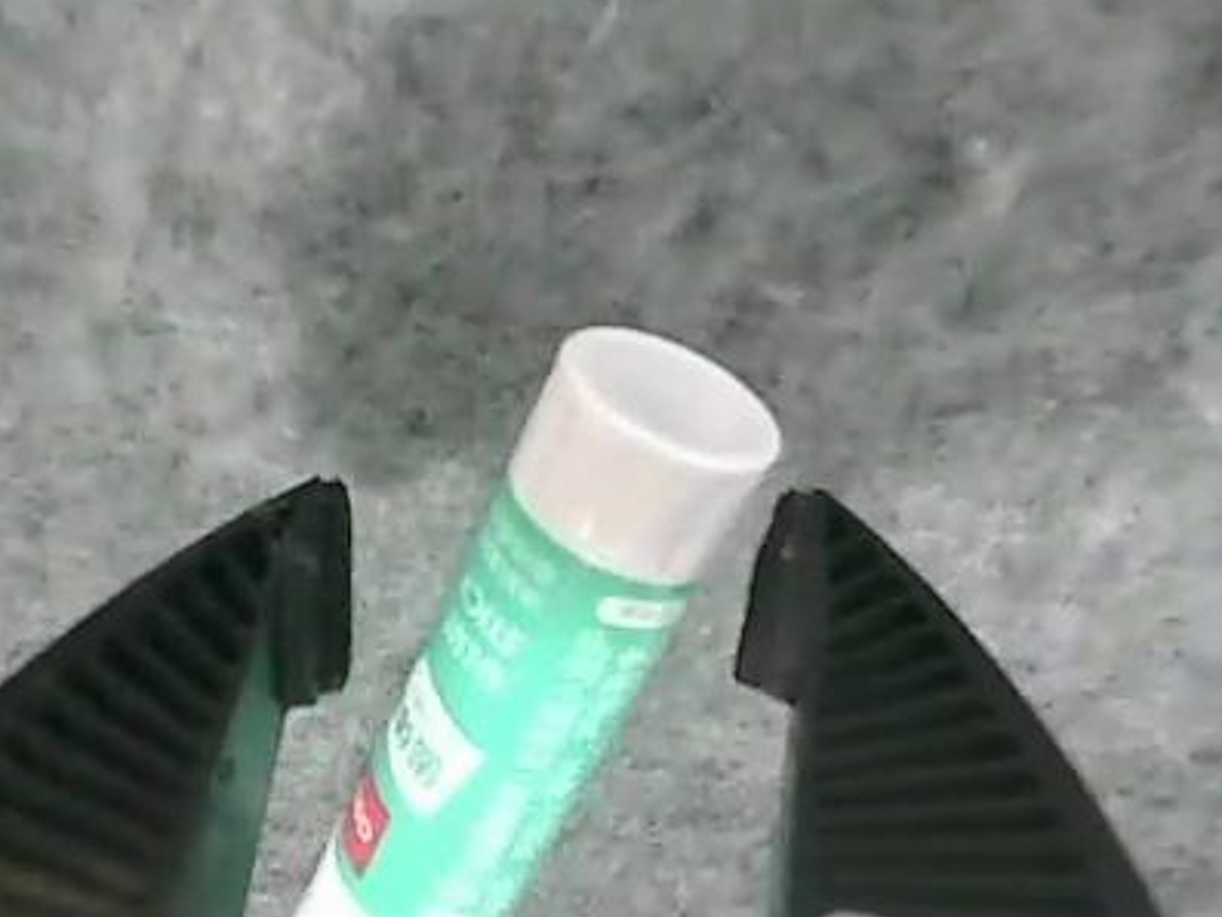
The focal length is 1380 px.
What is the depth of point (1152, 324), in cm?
12.3
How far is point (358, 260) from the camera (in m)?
0.120
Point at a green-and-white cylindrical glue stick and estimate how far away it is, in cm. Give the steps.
Location: (512, 703)
Edge pixels: (417, 658), (603, 746)
Apparent span = √((603 - 417)² + (746 - 658)²) = 206 px
True span ≈ 1.7 cm
Distance from the camera = focal length · true span / apparent span = 1380 · 1.7 / 206 = 11.4 cm
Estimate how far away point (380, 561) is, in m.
0.135
